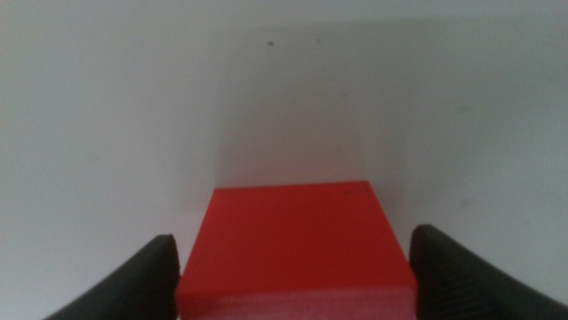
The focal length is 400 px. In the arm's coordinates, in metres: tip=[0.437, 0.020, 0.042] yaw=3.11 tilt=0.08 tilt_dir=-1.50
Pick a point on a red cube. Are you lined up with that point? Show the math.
Red cube: pixel (297, 244)
Spot straight below the gripper: (300, 258)
Offset right in the picture ≈ -0.001 m
Offset up in the picture ≈ 0.009 m
Picture right, in the arm's axes = (cos(yaw), sin(yaw)) = (cos(3.11), sin(3.11)) = (-1.000, 0.032)
Picture up, in the arm's axes = (-sin(yaw), cos(yaw)) = (-0.032, -1.000)
Move = offset right * picture right + offset up * picture up = -0.001 * (-1.000, 0.032) + 0.009 * (-0.032, -1.000) = (0.001, -0.009) m
Goal = tip + move = (0.437, 0.020) + (0.001, -0.009) = (0.438, 0.011) m
Distance to move = sqrt(0.001^2 + (-0.009)^2) = 0.009 m
Lined up (within 0.02 m)? 0.009 < 0.02, so yes
